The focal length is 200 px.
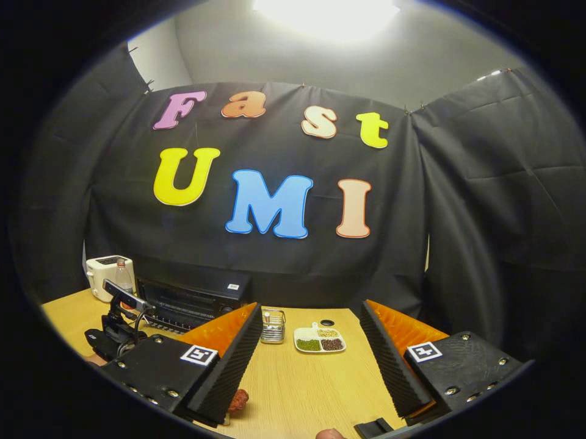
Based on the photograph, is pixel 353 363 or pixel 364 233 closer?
pixel 353 363

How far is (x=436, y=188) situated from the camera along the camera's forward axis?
2.473 feet

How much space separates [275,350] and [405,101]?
1.753 meters

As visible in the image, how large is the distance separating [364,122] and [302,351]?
121.6 cm

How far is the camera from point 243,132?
0.841m

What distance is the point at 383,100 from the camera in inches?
39.46

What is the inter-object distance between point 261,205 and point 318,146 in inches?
16.41

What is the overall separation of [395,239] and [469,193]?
443mm

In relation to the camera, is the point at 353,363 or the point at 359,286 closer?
the point at 353,363

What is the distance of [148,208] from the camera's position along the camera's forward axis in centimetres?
74.5

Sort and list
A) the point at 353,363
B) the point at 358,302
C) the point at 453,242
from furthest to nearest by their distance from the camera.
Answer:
the point at 358,302 → the point at 453,242 → the point at 353,363

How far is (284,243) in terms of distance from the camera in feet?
2.637

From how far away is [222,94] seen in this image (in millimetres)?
849

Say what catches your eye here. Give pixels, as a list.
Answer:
- oven [190, 299]

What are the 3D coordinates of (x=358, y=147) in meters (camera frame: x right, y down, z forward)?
(0.325, -0.416, 0.897)

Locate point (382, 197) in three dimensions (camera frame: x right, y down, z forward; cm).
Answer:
(42.6, -12.0, 86.8)

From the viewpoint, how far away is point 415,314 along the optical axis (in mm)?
708

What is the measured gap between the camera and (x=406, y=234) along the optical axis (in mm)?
803
